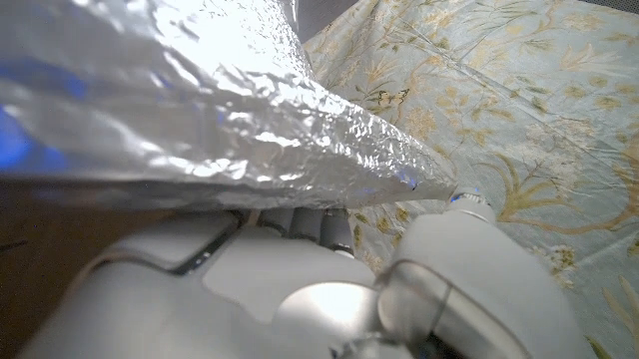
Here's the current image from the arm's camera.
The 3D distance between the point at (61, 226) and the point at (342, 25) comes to 1.082 m.
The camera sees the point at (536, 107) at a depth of 0.440 m.
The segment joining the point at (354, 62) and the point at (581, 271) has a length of 0.720 m.
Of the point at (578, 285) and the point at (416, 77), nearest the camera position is the point at (578, 285).
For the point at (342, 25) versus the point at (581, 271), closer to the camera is the point at (581, 271).
